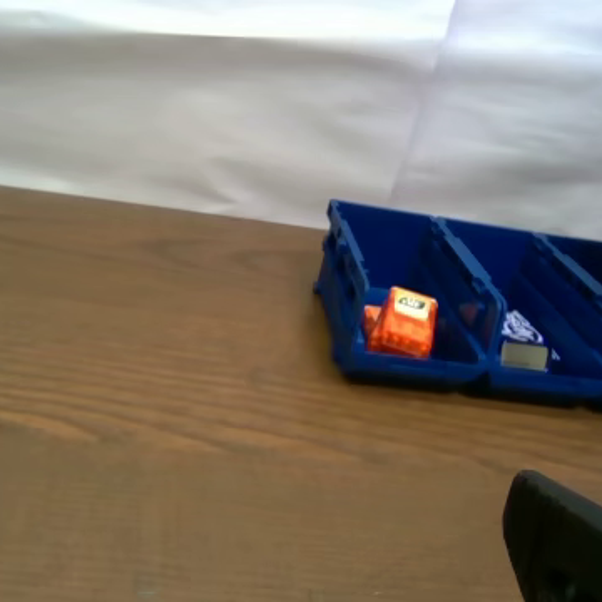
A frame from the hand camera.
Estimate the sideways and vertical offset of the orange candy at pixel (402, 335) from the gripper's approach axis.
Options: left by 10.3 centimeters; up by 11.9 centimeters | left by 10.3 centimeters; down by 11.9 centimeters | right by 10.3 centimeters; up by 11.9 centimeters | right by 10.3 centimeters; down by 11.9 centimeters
right by 10.3 centimeters; down by 11.9 centimeters

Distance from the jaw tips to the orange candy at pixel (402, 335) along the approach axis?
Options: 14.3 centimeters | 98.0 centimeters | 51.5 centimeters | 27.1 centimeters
27.1 centimeters

